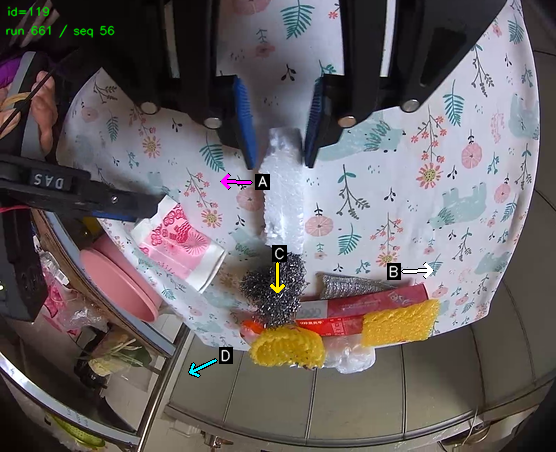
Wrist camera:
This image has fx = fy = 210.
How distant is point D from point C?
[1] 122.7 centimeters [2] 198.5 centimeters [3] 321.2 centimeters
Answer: [1] 122.7 centimeters
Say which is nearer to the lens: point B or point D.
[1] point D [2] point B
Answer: [2] point B
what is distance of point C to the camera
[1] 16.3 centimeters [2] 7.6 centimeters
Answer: [1] 16.3 centimeters
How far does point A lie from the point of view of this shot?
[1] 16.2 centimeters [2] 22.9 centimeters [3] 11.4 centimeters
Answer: [1] 16.2 centimeters
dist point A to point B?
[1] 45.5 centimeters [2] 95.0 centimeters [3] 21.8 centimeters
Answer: [3] 21.8 centimeters
